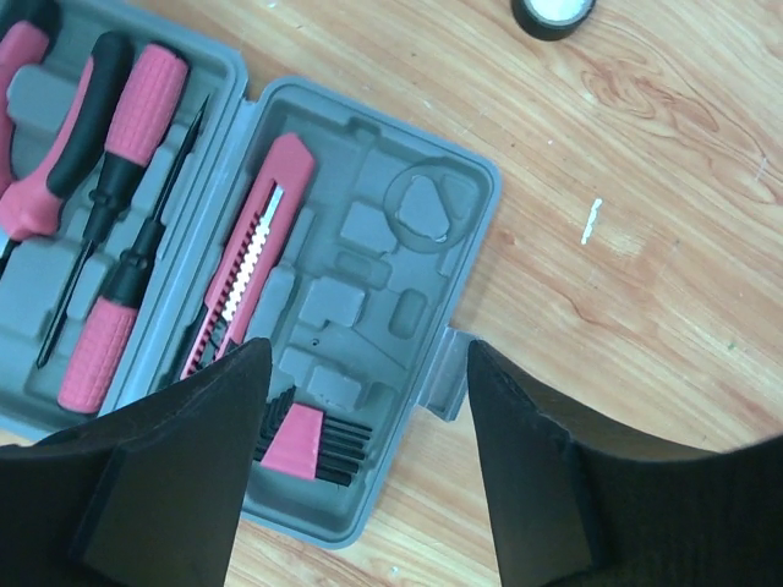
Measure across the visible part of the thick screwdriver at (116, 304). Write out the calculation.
Actual size ≈ 14.4 cm
Opposite edges: (74, 410), (191, 124)
Size in the image = √((191 - 74)² + (410 - 124)²) = 309 px
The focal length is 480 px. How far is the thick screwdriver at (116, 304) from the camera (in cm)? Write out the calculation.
Depth = focal length · actual size / size in the image = 480 · 14.4 / 309 = 22.4 cm
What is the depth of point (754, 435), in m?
0.265
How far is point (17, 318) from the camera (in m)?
0.219
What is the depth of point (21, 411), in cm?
22.0
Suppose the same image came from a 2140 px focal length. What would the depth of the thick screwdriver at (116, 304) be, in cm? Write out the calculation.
Depth = focal length · actual size / size in the image = 2140 · 14.4 / 309 = 99.7 cm
